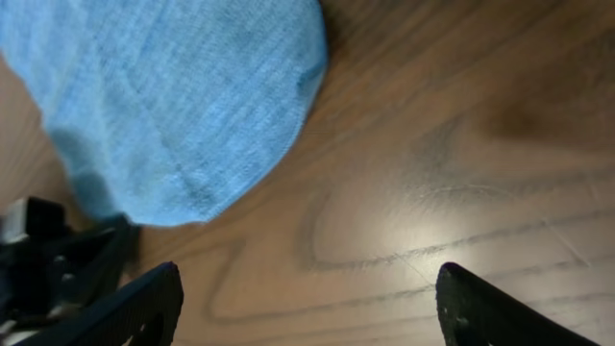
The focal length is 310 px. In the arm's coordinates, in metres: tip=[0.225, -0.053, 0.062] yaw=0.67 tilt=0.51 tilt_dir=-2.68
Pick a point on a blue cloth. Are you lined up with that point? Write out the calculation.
Blue cloth: pixel (171, 83)
Spot straight below the gripper: (377, 198)
Error right in the picture ≈ -0.141 m
Error up in the picture ≈ 0.053 m
Picture right, in the arm's axes = (cos(yaw), sin(yaw)) = (cos(0.67), sin(0.67)) = (0.784, 0.621)
Picture up, in the arm's axes = (-sin(yaw), cos(yaw)) = (-0.621, 0.784)
Move = error right · picture right + error up · picture up = -0.141 · (0.784, 0.621) + 0.053 · (-0.621, 0.784) = (-0.143, -0.046) m
Target = tip + move = (0.225, -0.053) + (-0.143, -0.046) = (0.082, -0.099) m
Length of the move = √((-0.143)² + (-0.046)²) = 0.150 m
Lined up (within 0.02 m)? 0.150 ≥ 0.02, so no
